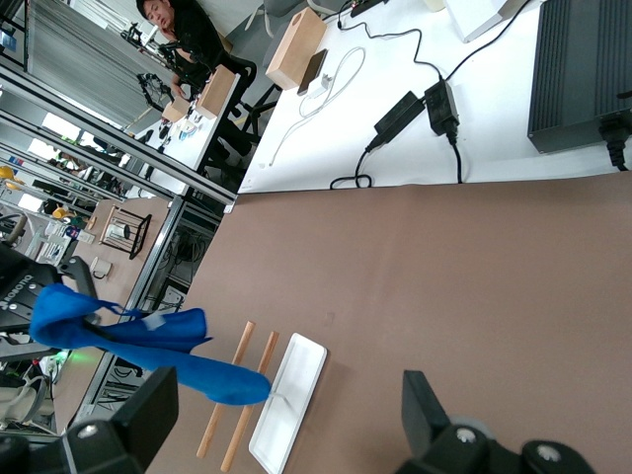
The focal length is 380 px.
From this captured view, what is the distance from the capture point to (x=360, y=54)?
1069 mm

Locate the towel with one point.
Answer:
(129, 341)

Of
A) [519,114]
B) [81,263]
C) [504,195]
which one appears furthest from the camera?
[519,114]

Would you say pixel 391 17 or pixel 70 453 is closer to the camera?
pixel 70 453

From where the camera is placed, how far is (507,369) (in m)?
0.469

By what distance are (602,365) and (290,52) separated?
4.007ft

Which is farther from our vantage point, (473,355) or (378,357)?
(378,357)

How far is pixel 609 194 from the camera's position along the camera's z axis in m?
0.463

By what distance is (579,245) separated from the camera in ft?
1.527

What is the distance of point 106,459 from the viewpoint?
0.094m

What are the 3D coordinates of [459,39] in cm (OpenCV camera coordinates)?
(29.3, -41.2, 78.6)

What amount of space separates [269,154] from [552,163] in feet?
2.911

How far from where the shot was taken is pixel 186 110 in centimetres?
248.6

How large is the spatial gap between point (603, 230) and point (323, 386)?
1.594ft

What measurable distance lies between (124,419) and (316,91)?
3.818 feet

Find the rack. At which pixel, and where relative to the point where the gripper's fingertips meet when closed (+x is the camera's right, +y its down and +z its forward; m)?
(287, 400), offset (-0.047, 0.247, 0.558)

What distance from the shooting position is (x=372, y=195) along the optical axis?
0.787 meters

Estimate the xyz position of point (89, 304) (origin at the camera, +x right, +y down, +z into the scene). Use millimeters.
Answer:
(-196, 56, 324)

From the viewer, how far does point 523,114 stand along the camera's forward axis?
0.603 m
